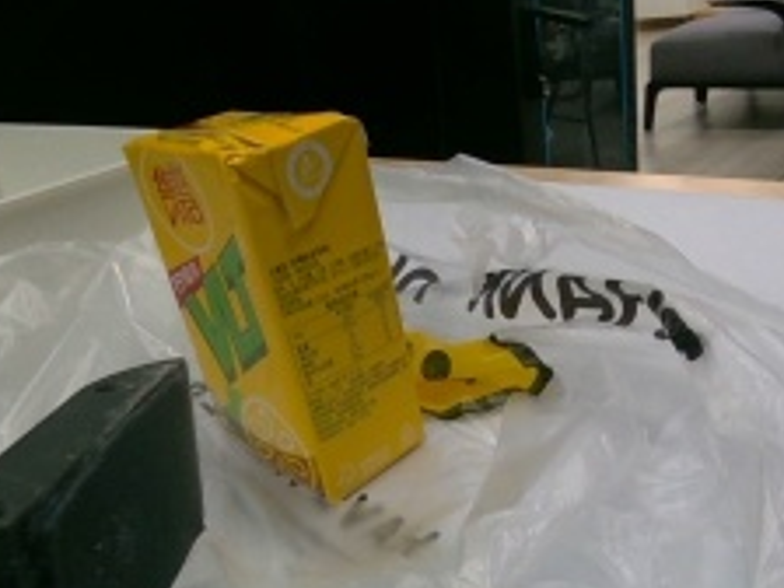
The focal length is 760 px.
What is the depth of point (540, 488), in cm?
21.3
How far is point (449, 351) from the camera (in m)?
0.274
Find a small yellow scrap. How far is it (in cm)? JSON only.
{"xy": [477, 372], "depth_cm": 27.0}
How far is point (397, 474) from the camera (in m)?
0.241
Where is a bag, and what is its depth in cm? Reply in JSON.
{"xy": [565, 551], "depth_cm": 18.5}
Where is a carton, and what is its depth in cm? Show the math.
Location: (288, 295)
Edge pixels: (235, 112), (350, 494)
Size in the image = sqrt((350 - 235)^2 + (494 - 112)^2) = 399 px
True size: about 11.6 cm
Depth = focal length * true size / size in the image = 760 * 11.6 / 399 = 22.1 cm
